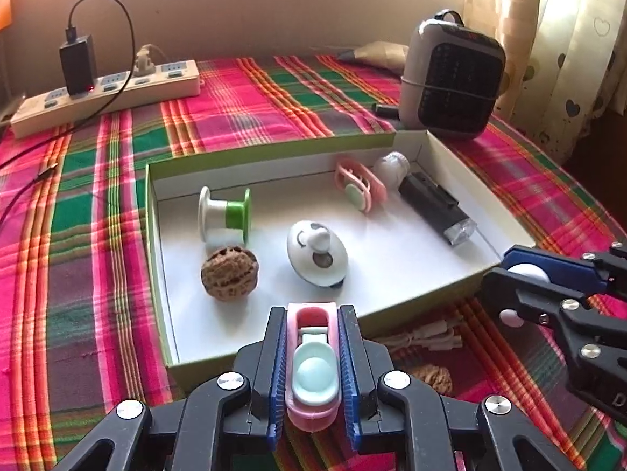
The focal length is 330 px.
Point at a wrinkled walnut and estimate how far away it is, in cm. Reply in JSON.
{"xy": [228, 275], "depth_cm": 17.0}
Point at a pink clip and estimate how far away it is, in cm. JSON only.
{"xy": [311, 399], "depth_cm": 9.2}
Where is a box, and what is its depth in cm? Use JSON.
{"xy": [404, 272], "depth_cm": 21.1}
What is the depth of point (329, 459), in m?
0.129
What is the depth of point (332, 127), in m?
0.333
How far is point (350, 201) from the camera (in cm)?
25.1
